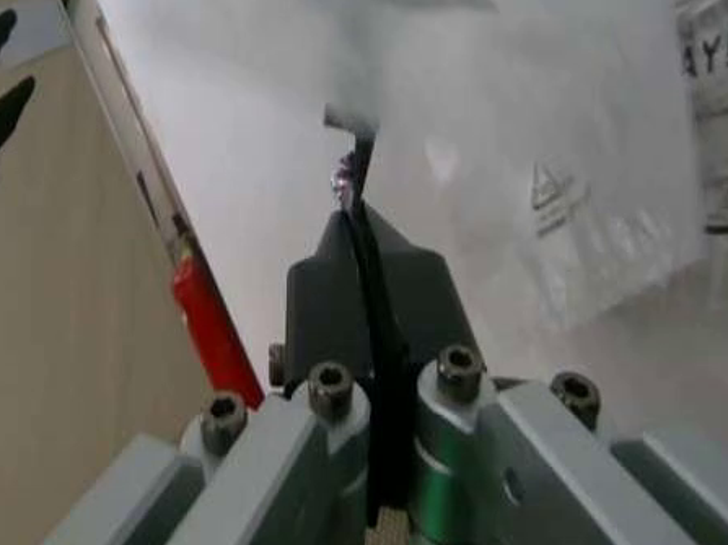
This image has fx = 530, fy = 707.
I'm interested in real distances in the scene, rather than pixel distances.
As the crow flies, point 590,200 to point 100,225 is 2.13 m.
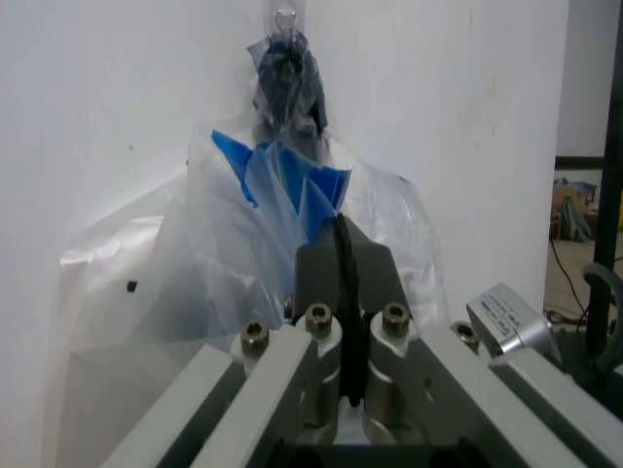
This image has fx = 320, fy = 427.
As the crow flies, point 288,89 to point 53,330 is 0.21 m.
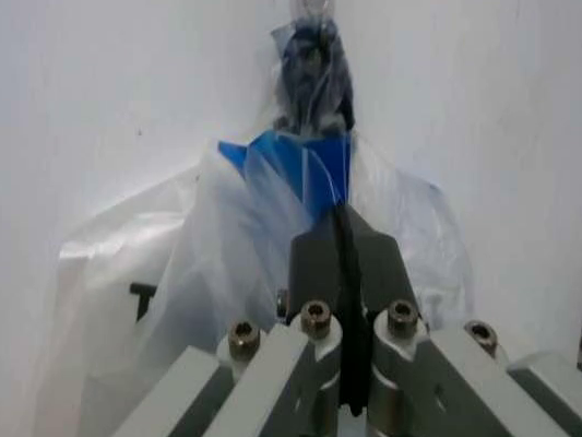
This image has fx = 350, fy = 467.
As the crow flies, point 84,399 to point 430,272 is 0.26 m.
